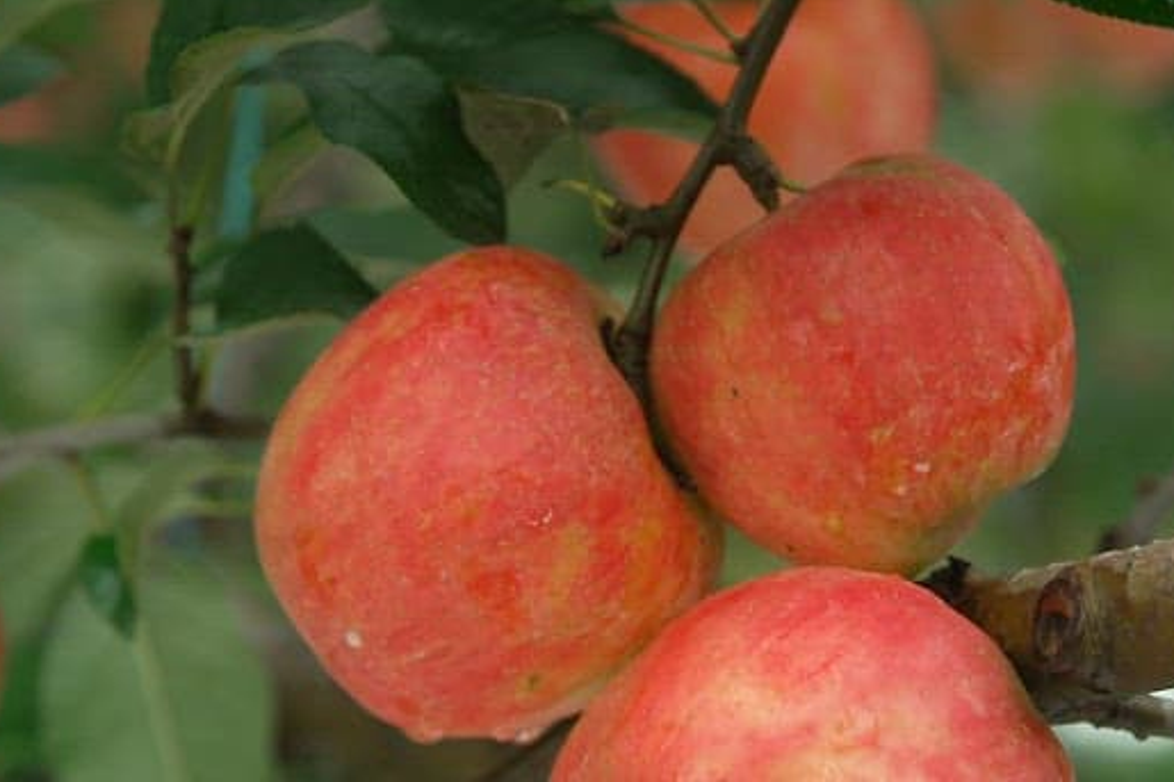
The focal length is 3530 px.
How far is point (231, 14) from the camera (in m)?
0.656
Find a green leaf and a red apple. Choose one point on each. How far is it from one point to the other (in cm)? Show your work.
Green leaf: at (400, 131), depth ≈ 66.3 cm
Red apple: at (475, 504), depth ≈ 60.3 cm
Difference across the image ≈ 7.0 cm
Depth difference = 66.3 - 60.3 = 6.0 cm
Straight-line distance = √(difference across the image² + depth difference²) = √(7.0² + 6.0²) = 9.2 cm
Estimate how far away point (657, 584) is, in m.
0.621
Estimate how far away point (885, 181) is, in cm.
62.5
